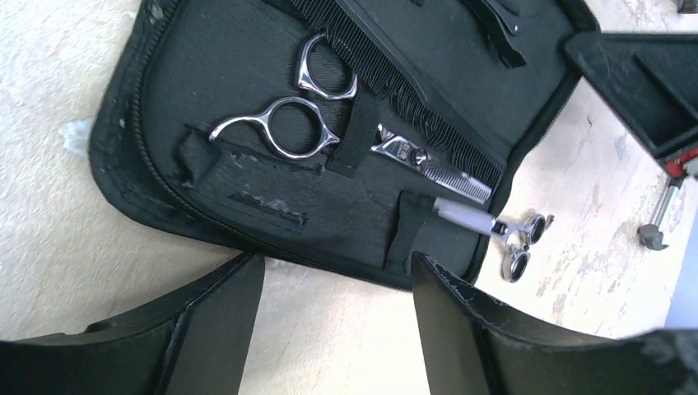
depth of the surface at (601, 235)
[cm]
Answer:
36.0 cm
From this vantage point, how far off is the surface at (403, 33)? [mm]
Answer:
160 mm
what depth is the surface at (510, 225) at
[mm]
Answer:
245 mm
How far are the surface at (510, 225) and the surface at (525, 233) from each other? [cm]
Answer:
2.6 cm
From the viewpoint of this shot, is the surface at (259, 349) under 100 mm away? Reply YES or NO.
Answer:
NO
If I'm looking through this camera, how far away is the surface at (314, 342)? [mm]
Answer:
177 mm
